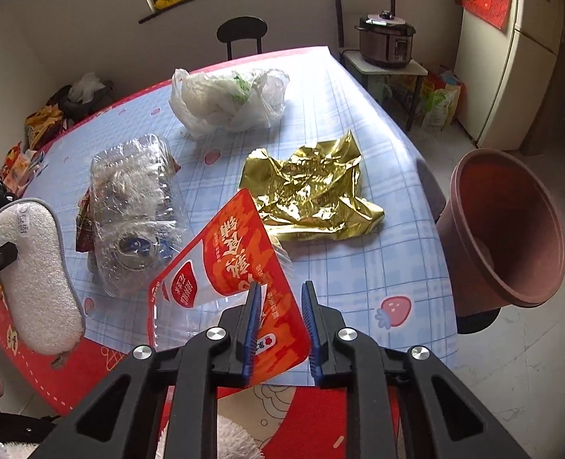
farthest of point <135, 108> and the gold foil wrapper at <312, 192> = point <135, 108>
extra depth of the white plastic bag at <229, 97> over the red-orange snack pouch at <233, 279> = 16 cm
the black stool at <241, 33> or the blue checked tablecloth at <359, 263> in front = the blue checked tablecloth
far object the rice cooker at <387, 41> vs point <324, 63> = the rice cooker at <387, 41>
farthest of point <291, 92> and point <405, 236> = point <291, 92>
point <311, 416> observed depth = 16 cm
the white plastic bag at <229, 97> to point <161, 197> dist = 17 cm
